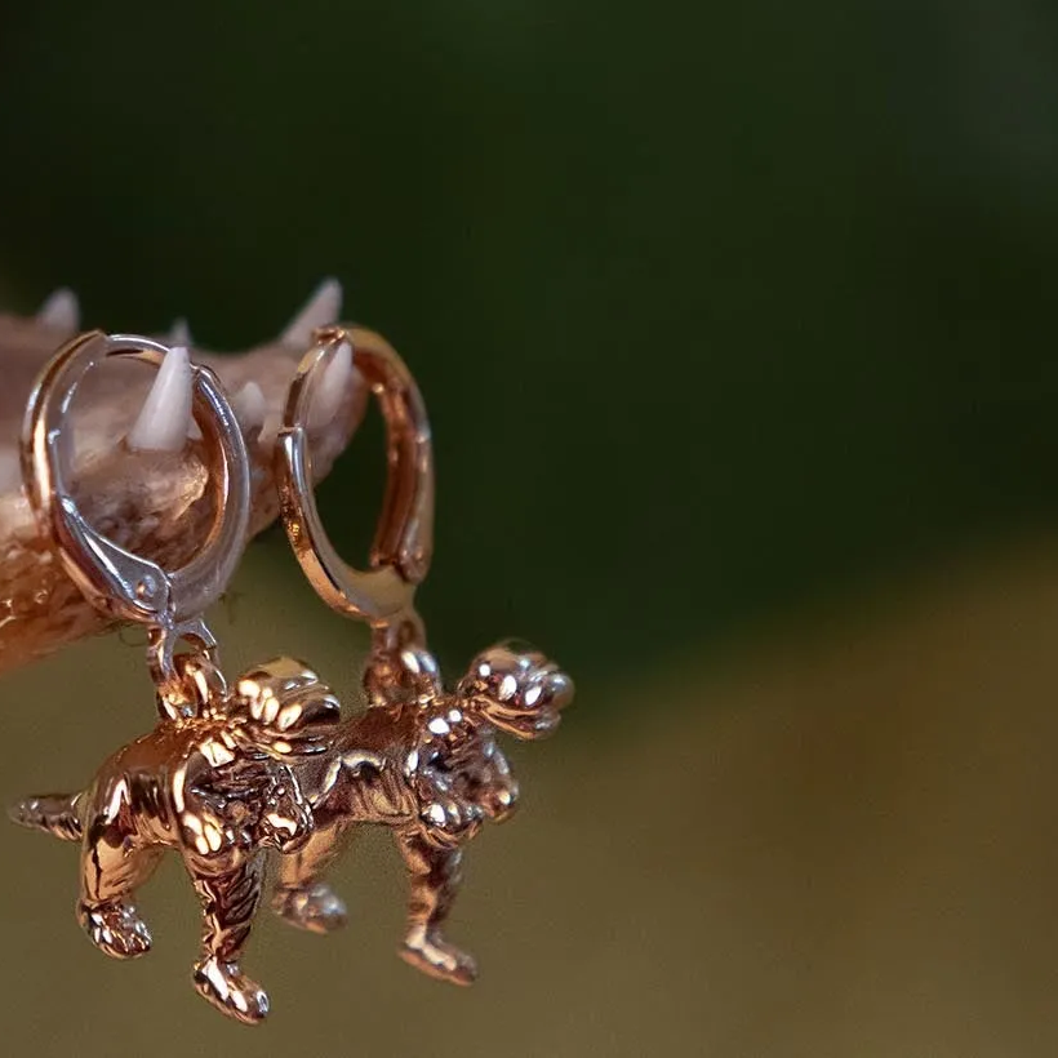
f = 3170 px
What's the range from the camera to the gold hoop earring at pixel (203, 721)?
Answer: 13.9 cm
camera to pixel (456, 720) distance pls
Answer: 14.5 cm
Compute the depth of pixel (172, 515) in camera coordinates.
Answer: 14.4 cm
